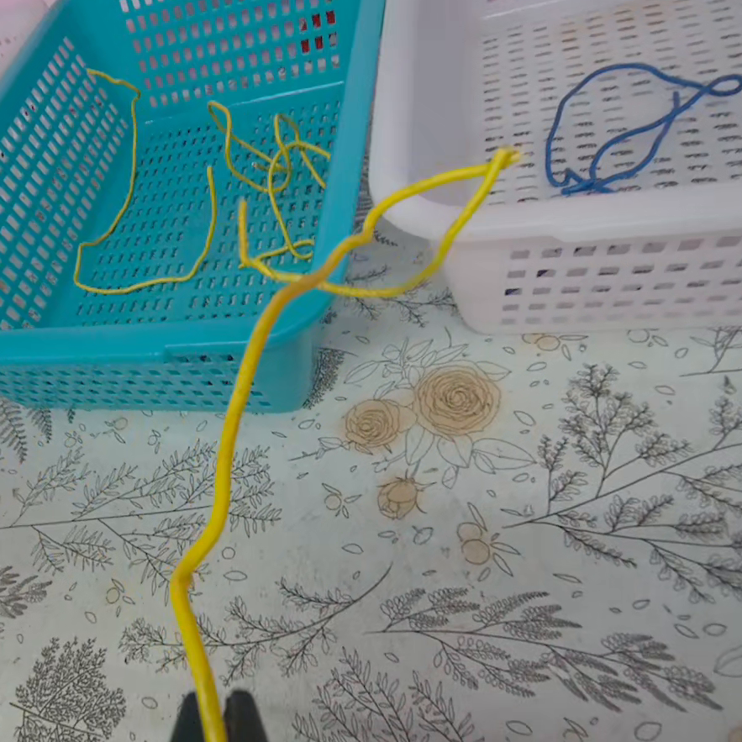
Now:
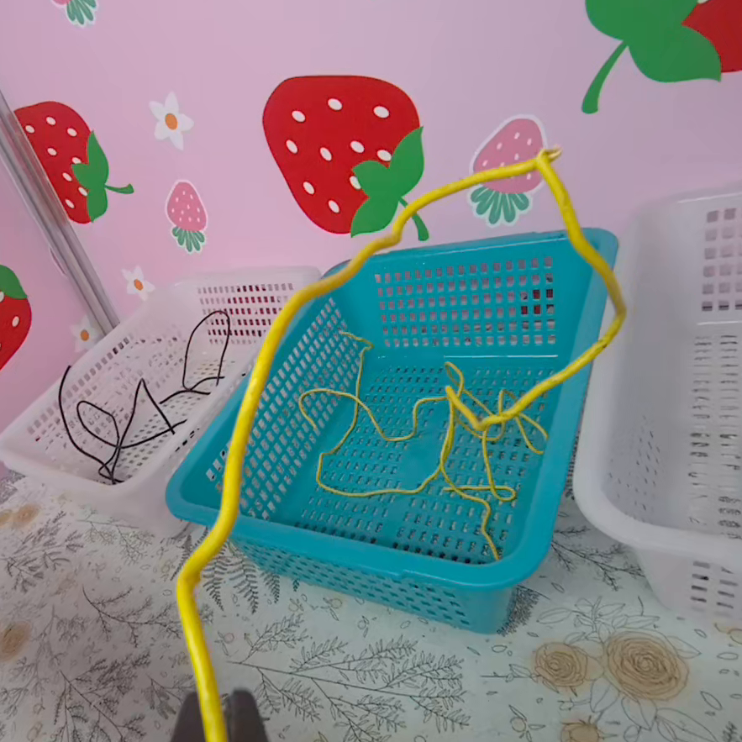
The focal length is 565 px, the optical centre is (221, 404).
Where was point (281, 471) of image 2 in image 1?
[34, 280]
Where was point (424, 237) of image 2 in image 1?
out of view
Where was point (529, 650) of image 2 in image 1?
[339, 417]
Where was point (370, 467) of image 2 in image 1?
[146, 254]
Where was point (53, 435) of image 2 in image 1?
out of view
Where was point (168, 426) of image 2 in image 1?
out of view
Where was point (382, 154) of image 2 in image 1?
out of view
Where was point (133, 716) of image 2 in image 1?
out of view
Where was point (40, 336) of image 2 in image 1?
out of view
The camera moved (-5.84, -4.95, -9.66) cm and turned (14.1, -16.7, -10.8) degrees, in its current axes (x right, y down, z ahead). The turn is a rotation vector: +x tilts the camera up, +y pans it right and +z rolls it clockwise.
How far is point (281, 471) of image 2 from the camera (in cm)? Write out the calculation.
Match in image 1: (34, 280)
Lens distortion: small, but non-square pixels can throw off triangulation
Depth by eye ≈ 51.7 cm
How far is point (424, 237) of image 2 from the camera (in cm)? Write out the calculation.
Match in image 1: out of view, so can't triangulate
Depth by eye ≈ 63.1 cm
